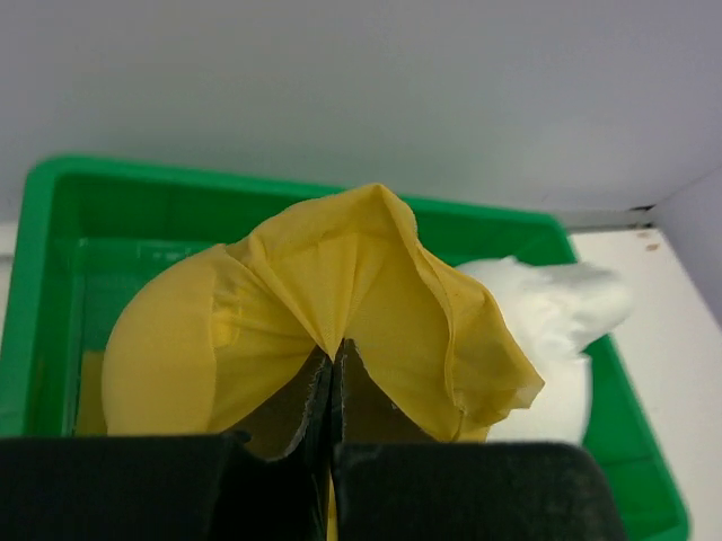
what is distance of the bra @ [339, 282] to the camera
Give it in centimeters. Format: JSON
Answer:
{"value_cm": 13.7}
The surface at [123, 192] is it farther from camera than the surface at [434, 251]? Format: JSON
Answer:
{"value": false}
which one is more distant the surface at [384, 96] or the surface at [684, 109]
Format: JSON
Answer:
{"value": "surface at [684, 109]"}
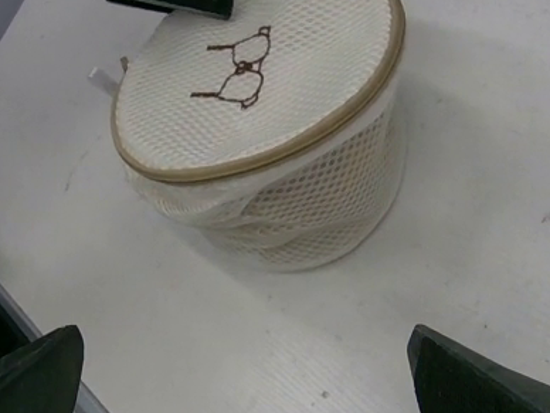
what is distance of the bag @ [264, 90] to the camera
Give it in centimeters. Format: JSON
Answer:
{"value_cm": 28.1}
The surface at [322, 128] is it farther from camera than the surface at [101, 236]? Format: JSON
Answer:
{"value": false}
which one is more distant the surface at [336, 175] or the surface at [357, 246]
Format: JSON
Answer:
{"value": "surface at [357, 246]"}
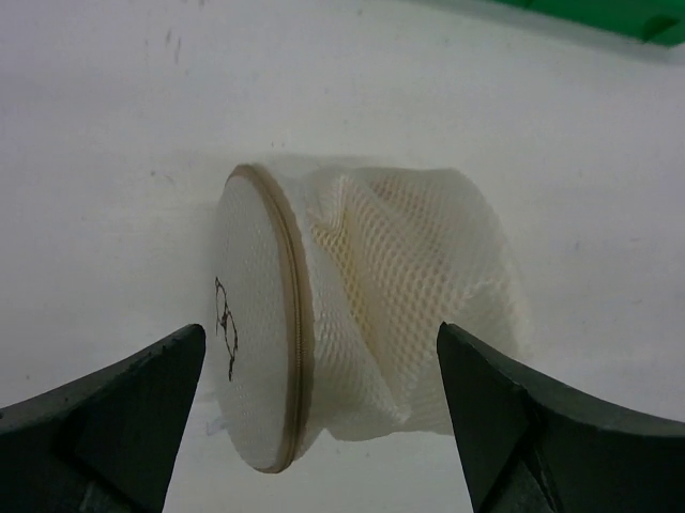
what is distance of the laundry bag @ [365, 305] to the camera
Give it in centimeters. Format: JSON
Answer:
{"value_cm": 19.1}
The surface at [204, 22] is it farther from camera than the surface at [161, 351]? Format: JSON
Answer:
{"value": true}
which one is more distant the surface at [504, 466] or the surface at [634, 467]
Format: JSON
Answer:
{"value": "surface at [504, 466]"}
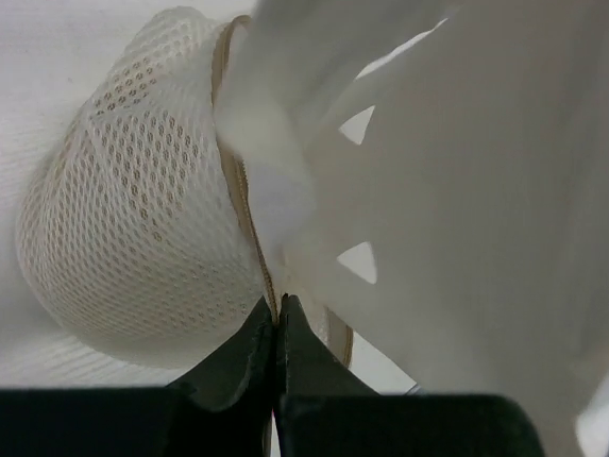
what is distance of the surface at [63, 114] to the camera
Give it in centimeters. Format: JSON
Answer:
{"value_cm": 24.0}
The surface at [265, 319] is it farther from camera than the surface at [1, 9]? Format: JSON
Answer:
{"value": false}
which one is more distant the surface at [278, 339] or the surface at [12, 60]
Format: JSON
Answer:
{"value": "surface at [12, 60]"}
